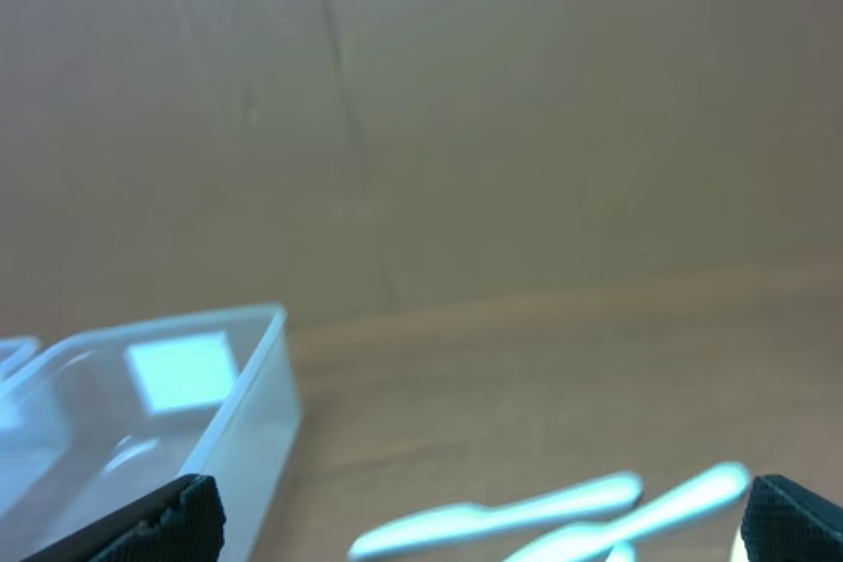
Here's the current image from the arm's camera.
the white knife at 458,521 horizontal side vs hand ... Left.
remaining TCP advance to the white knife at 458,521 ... 178 mm.
